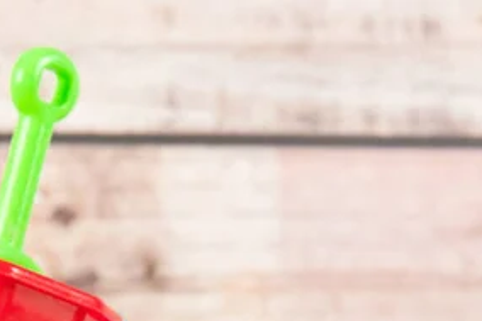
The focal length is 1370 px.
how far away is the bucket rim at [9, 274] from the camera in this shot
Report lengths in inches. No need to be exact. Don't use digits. twenty inches
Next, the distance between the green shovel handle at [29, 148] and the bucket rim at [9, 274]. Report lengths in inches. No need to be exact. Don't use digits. three inches
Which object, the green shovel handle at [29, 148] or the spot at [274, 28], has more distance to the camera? the spot at [274, 28]
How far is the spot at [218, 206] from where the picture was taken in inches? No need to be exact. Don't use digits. twenty-seven inches
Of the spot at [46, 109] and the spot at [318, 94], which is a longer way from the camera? the spot at [318, 94]
